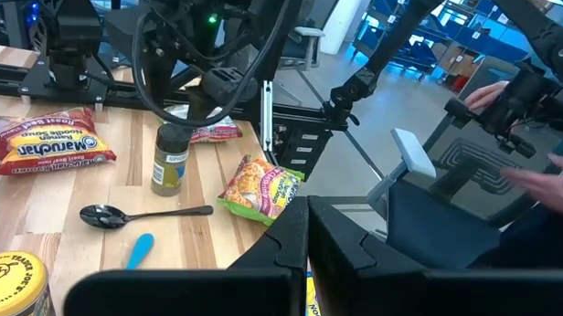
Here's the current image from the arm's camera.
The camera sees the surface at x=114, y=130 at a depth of 52.6 centimeters.
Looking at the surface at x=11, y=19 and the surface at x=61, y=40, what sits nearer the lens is the surface at x=61, y=40.
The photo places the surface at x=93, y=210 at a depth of 36.4 centimeters.
